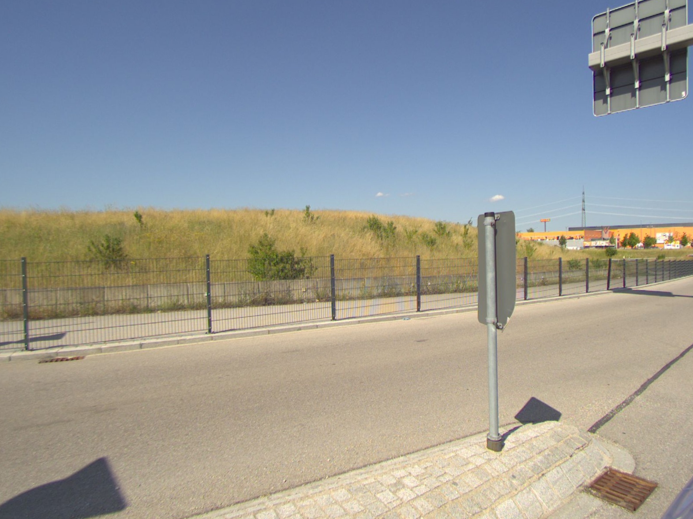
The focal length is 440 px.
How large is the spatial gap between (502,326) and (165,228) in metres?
16.5

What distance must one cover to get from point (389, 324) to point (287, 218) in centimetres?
2080

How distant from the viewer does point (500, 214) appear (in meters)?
2.84

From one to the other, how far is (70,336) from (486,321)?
26.6 feet

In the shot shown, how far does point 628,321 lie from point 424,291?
27.0 ft

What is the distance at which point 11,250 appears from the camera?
15.5 meters

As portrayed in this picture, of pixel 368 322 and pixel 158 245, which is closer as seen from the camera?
pixel 368 322

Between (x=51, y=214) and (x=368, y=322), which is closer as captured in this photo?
(x=368, y=322)

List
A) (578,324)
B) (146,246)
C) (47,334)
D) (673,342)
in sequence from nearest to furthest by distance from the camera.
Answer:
(673,342)
(47,334)
(578,324)
(146,246)

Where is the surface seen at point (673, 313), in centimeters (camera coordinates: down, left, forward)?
(137, -863, 1130)

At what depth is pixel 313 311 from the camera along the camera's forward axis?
1118cm

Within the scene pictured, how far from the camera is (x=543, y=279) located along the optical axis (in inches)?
974

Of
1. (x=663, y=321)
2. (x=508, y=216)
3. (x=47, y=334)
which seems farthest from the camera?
(x=663, y=321)

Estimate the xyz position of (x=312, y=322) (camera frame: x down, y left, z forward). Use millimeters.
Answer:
(1200, 655, 8671)

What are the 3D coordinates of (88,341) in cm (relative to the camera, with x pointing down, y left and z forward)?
(131, 427, 739)

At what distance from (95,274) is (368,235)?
1434cm

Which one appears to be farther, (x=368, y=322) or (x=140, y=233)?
(x=140, y=233)

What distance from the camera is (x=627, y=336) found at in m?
7.91

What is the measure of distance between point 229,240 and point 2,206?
11.2m

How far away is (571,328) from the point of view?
8.66 meters

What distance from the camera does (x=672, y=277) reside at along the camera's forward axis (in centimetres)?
2813

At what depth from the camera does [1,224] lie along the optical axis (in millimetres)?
18863

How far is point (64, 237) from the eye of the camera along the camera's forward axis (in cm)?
1737
